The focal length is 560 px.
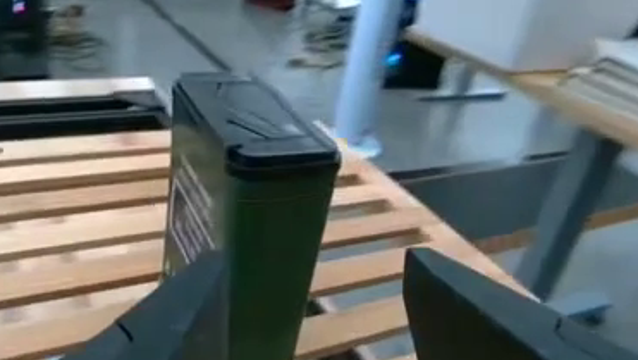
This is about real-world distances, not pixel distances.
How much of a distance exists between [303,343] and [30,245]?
0.364 ft

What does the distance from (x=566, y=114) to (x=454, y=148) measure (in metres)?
1.734

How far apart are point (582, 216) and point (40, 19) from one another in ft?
7.574

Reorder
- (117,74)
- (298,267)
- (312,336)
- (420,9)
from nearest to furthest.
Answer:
(298,267), (312,336), (420,9), (117,74)

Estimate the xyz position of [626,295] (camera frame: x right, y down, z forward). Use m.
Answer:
(0.959, 0.363, 1.857)

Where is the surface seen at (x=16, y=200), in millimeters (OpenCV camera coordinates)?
(-131, 9, 229)

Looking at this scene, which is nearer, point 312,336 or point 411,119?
point 312,336

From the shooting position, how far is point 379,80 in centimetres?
232.7

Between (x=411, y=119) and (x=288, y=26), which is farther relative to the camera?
(x=288, y=26)

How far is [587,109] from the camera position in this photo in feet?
3.020

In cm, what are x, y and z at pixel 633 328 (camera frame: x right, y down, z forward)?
(90.4, 42.9, 171.3)

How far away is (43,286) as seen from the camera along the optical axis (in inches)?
7.39

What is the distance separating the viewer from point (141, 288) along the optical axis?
0.667ft

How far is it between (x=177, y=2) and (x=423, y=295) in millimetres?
4455

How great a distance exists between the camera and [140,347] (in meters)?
0.066

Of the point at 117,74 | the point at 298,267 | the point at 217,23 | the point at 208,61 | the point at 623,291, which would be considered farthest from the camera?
the point at 217,23

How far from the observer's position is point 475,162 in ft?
8.412

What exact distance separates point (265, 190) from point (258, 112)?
2.8 centimetres

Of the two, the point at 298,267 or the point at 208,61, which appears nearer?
the point at 298,267

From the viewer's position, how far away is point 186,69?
9.850 ft

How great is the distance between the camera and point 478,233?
2.007 metres

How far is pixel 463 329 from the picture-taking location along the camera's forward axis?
0.274 ft

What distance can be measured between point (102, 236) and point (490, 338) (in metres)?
0.181
